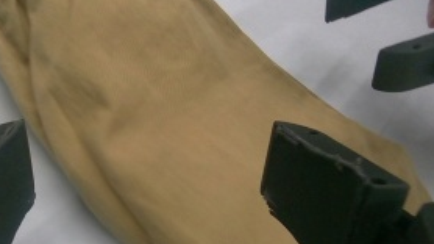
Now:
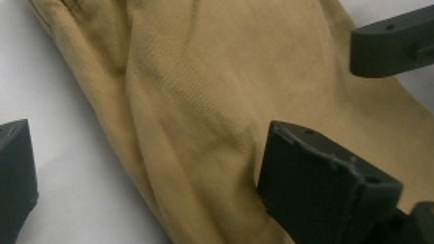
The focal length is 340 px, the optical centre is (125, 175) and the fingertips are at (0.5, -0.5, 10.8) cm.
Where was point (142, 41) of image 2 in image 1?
[37, 35]
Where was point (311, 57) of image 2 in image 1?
[181, 43]
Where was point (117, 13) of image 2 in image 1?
[22, 18]
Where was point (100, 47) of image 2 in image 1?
[12, 43]
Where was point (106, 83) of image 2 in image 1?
[17, 68]
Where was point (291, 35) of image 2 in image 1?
[159, 26]
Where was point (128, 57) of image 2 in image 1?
[30, 48]
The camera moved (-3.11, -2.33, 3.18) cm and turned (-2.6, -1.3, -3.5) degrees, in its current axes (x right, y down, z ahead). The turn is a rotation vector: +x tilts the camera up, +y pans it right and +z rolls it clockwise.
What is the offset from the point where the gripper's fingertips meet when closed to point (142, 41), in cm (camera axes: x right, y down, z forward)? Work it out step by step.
Same point in image 1: (37, 35)
Lens distortion: small
Corrected for the turn = (37, 35) rotated by (2.6, 1.3, 3.5) degrees = (53, 12)
Parallax in x = 53 - 142 = -89 px
Pixels from centre = 53 - 125 = -72 px
Depth = (focal length * move right - pixels from centre * move ahead) / parallax = (340 * (-3.11) - (-72) * 3.18) / (-89) = (-1057.4 - (-228.96)) / (-89) = -828.44 / (-89) = 9.3 cm
Right of the camera = (x - centre x) * depth / focal length = (142 - 125) * 9.3 / 340 = 0.5 cm
Down from the camera = (y - centre y) * depth / focal length = (41 - 175) * 9.3 / 340 = -3.7 cm
Offset = (right, down, depth) - fingertips = (0.5, -3.7, 9.3) - (0.5, -0.5, 10.8) = (0.0, -3.2, -1.5) cm
Between the fingers? no
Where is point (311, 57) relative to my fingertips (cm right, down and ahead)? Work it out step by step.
Same point in image 1: (181, 43)
Lens distortion: small
Corrected for the turn = (181, 43) rotated by (2.6, 1.3, 3.5) degrees = (199, 28)
Parallax in x = 199 - 311 = -112 px
Pixels from centre = 199 - 125 = 74 px
Depth = (focal length * move right - pixels from centre * move ahead) / parallax = (340 * (-3.11) - 74 * 3.18) / (-112) = (-1057.4 - 235.32) / (-112) = -1292.72 / (-112) = 11.5 cm
Right of the camera = (x - centre x) * depth / focal length = (311 - 125) * 11.5 / 340 = 6.3 cm
Down from the camera = (y - centre y) * depth / focal length = (57 - 175) * 11.5 / 340 = -4.0 cm
Offset = (right, down, depth) - fingertips = (6.3, -4.0, 11.5) - (0.5, -0.5, 10.8) = (5.8, -3.5, 0.7) cm
Between the fingers? no
